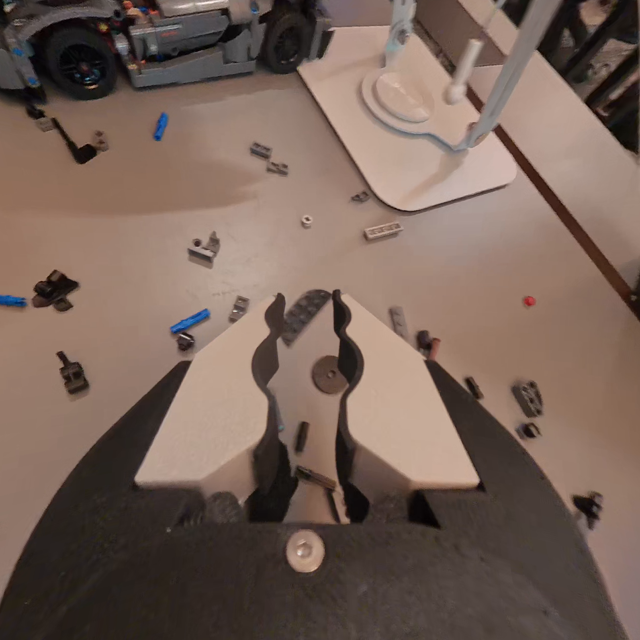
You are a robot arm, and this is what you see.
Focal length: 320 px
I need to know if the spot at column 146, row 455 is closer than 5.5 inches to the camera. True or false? True.
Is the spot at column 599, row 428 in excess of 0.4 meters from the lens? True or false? False.
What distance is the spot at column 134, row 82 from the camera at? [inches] 9.4
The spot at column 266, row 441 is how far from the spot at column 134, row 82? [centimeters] 29.3
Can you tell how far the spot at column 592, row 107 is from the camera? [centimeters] 149.9
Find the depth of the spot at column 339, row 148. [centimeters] 28.1
